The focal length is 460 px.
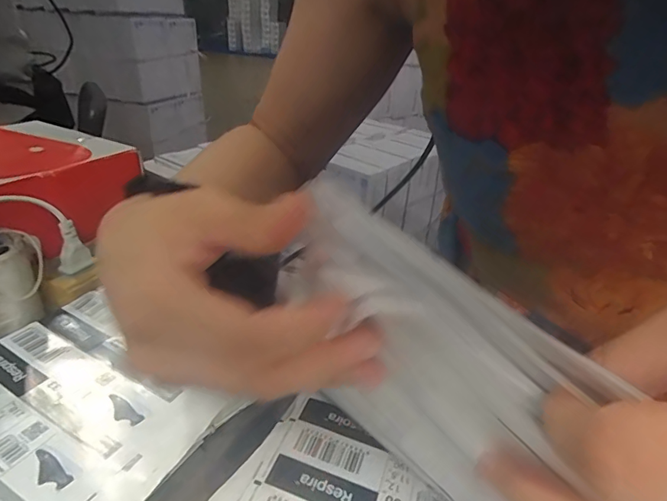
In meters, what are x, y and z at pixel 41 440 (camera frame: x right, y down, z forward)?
(-0.154, 0.100, 0.241)

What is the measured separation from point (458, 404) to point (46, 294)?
0.989 feet

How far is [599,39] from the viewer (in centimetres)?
16.9

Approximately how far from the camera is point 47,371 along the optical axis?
0.279 metres

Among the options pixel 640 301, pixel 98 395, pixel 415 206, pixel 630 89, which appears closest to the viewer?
pixel 630 89

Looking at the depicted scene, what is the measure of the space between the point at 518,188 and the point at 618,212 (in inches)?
1.51

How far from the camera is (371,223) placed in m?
0.164

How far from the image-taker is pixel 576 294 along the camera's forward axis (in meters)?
0.211

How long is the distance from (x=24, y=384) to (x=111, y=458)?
0.271 feet

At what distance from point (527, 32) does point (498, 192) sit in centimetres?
6.5

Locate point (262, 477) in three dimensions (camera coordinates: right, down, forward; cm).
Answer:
(-3.5, 11.2, 22.8)

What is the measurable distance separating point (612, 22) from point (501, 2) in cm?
4.2

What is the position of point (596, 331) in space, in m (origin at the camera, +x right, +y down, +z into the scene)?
(0.122, 0.038, 0.213)

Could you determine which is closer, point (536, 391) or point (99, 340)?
point (536, 391)

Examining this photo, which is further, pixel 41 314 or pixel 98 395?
pixel 41 314

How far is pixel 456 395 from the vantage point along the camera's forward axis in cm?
15.7

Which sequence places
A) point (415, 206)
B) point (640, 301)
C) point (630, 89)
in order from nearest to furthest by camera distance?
point (630, 89) < point (640, 301) < point (415, 206)

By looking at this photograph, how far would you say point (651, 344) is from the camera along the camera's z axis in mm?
139

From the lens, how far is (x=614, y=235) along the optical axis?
7.19 inches

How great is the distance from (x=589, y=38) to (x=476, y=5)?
0.048 metres

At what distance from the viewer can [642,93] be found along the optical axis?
0.163 metres

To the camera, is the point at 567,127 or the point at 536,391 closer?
the point at 536,391

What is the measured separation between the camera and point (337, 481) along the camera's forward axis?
0.231m
